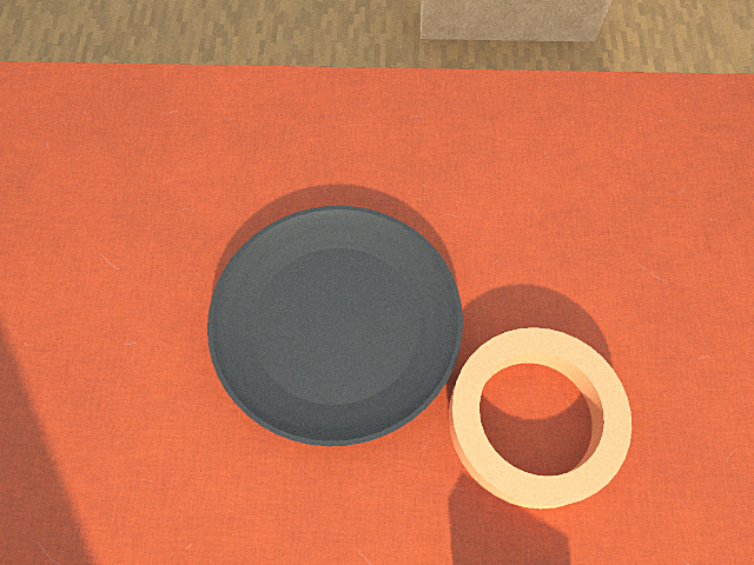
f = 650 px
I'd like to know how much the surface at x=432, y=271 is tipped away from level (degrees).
27 degrees.
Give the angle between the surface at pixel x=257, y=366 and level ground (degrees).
17 degrees.
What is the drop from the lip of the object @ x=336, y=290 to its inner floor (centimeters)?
1.1 cm.
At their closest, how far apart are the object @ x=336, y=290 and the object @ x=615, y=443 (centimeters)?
0.5 cm.
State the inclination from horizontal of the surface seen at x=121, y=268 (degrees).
0 degrees.
